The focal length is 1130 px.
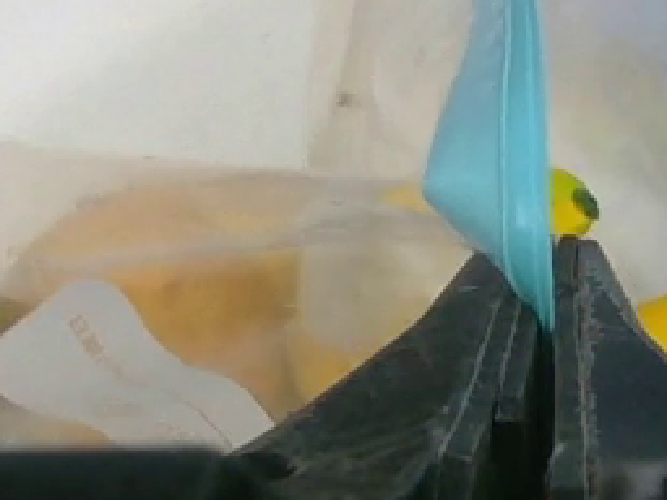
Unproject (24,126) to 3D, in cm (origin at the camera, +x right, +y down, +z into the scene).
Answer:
(-10.8, -4.6, 44.1)

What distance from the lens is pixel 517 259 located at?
12.5 cm

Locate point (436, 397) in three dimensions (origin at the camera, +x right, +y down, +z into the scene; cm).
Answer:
(0.9, 1.2, 9.3)

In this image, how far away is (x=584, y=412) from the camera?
8.9 cm

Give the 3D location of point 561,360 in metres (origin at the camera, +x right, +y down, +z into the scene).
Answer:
(0.021, 0.010, 0.103)

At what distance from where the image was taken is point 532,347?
0.11 meters

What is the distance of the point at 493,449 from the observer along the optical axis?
0.09m

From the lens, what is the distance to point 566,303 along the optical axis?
4.63 inches

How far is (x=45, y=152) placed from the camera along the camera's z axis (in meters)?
0.44

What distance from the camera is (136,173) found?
43.3 cm

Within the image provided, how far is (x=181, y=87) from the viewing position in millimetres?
457

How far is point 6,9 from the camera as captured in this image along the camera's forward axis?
456 mm
